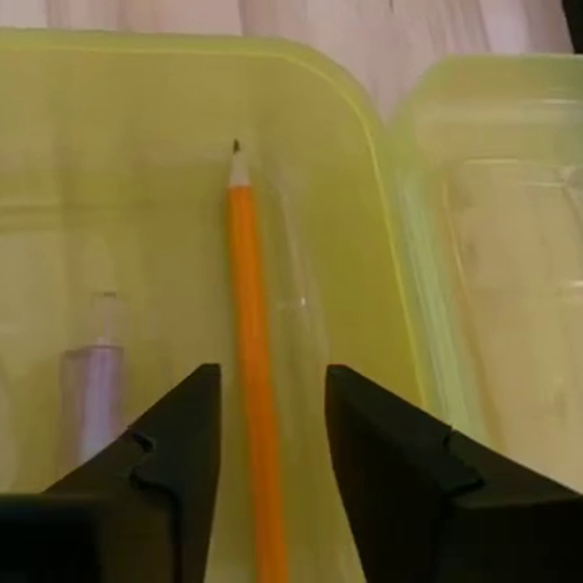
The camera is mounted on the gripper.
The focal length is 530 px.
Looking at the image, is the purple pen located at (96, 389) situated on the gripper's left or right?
left
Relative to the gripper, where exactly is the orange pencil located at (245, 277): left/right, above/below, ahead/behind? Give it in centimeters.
left by 0.7 / up by 1.3 / forward by 3.1
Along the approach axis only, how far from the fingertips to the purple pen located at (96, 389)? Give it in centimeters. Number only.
1.2
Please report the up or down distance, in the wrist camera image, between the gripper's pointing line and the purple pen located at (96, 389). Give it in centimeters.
down by 0.8
